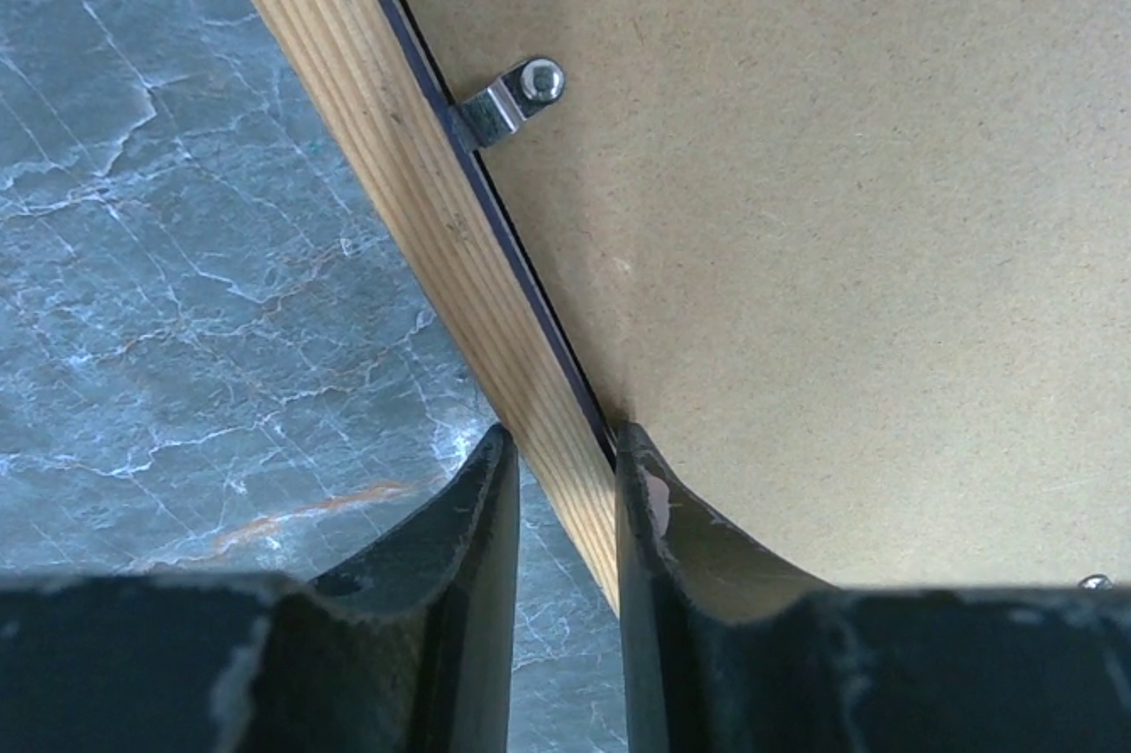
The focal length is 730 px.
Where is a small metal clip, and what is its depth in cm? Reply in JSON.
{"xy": [488, 117], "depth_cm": 11.5}
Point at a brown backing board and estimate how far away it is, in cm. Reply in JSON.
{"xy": [891, 185], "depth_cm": 12.9}
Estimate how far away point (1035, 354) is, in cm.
15.3
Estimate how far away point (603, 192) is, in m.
0.13
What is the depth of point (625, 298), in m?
0.14
